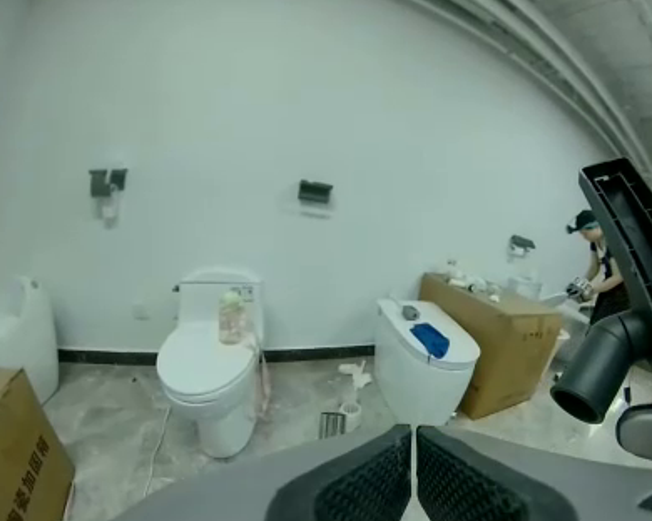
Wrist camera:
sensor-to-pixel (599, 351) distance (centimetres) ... 8
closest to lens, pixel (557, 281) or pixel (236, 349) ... pixel (236, 349)
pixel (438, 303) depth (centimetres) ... 144
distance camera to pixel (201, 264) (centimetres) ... 141
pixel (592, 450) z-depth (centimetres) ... 59
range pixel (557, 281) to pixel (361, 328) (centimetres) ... 228
